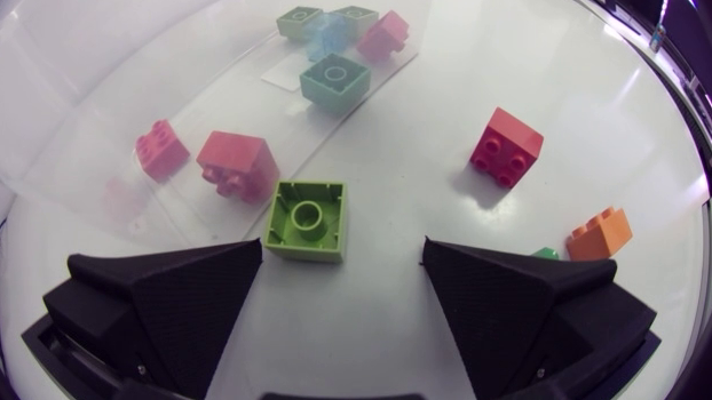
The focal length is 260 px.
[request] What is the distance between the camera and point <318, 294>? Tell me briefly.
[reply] 11.3 cm, roughly.
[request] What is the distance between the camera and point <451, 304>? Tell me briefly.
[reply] 8.4 cm, roughly.
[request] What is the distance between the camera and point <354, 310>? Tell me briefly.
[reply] 10.9 cm, roughly.
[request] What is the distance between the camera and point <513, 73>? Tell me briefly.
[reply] 17.8 cm, roughly.
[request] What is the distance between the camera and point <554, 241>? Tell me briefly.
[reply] 11.6 cm, roughly.
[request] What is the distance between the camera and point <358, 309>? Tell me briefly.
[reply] 10.9 cm, roughly.
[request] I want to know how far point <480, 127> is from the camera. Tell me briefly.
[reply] It's roughly 15.1 cm from the lens.
